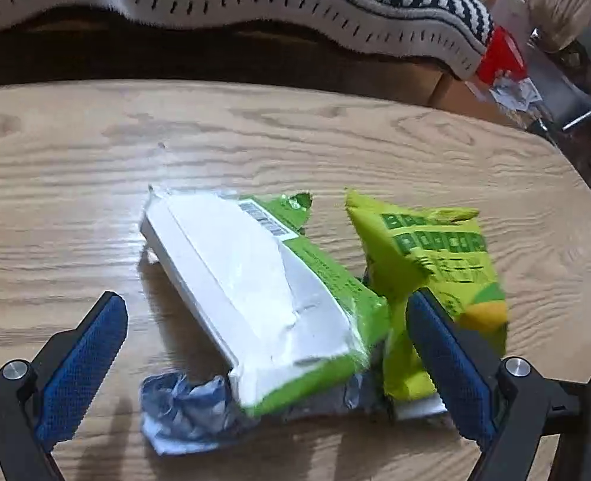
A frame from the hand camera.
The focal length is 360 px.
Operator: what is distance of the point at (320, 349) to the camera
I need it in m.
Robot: Approx. 0.107 m
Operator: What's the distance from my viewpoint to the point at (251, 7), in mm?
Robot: Approx. 573 mm
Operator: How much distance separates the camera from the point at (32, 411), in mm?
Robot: Approx. 56 mm
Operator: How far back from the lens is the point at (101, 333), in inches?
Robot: Approx. 3.6 in
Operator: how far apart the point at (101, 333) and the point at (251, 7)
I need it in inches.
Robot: Approx. 26.2 in
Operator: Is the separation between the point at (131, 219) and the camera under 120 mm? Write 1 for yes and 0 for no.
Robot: 0
